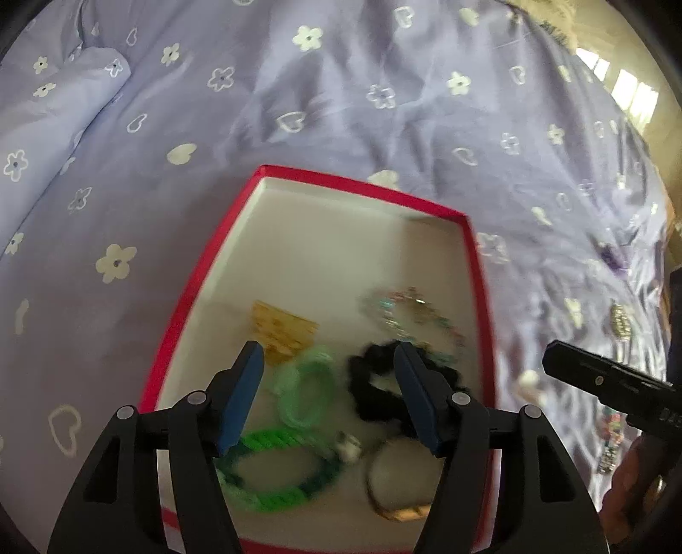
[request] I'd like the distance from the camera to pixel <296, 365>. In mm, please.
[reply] 148 mm
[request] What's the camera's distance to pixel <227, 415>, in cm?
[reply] 6.9 cm
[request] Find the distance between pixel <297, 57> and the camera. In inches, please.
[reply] 10.5 in
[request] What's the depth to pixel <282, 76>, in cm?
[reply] 28.0 cm
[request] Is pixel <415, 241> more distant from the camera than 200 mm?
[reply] Yes
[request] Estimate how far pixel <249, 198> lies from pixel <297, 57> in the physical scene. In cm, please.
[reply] 24.5 cm
